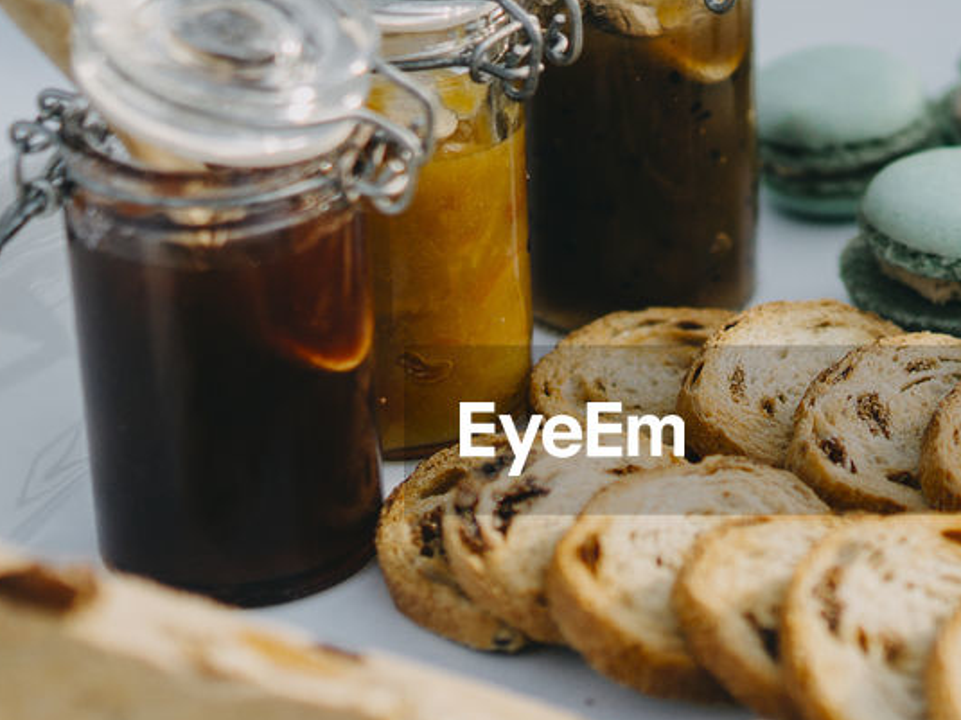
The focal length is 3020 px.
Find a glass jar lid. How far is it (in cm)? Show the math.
Position in the image: (221, 49)
Endpoints: (72, 9), (372, 85)
Apparent span = √((372 - 72)² + (85 - 9)²) = 309 px
True span ≈ 4.7 cm
Depth = focal length × true span / apparent span = 3020 × 4.7 / 309 = 45.9 cm
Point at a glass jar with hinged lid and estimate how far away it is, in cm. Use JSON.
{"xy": [223, 254], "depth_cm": 47.0}
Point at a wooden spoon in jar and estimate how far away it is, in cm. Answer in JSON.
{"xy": [24, 0], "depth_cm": 47.1}
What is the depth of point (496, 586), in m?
0.50
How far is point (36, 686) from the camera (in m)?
0.42
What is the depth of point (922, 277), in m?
0.58
